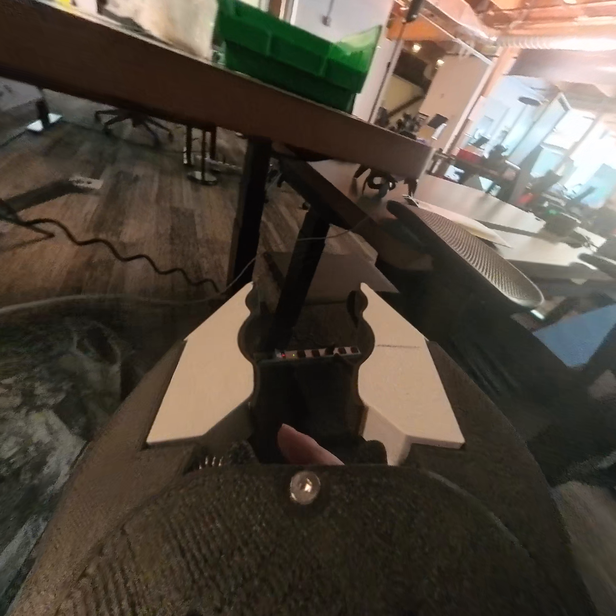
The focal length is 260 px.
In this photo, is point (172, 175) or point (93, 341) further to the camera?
point (172, 175)

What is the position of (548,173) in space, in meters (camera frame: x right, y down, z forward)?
(3.221, -1.801, 3.466)

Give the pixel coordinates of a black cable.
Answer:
(133, 256)

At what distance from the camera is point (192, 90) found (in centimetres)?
17.1

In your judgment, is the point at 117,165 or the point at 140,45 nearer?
the point at 140,45

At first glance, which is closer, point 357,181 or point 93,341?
point 357,181

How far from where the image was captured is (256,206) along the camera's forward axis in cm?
59.5

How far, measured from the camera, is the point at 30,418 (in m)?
0.40

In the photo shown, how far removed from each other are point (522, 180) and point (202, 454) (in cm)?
234.1

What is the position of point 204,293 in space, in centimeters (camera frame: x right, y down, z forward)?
(-47.2, -6.8, 117.9)

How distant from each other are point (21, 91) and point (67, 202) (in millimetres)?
1093

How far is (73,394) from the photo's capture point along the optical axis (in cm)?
49.4

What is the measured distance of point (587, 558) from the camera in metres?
0.80

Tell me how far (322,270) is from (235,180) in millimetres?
1518

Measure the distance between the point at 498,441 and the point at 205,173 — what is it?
2719 mm

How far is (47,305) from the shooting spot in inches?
35.52

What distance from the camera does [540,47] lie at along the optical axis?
4552mm

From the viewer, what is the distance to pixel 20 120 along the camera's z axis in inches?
79.32
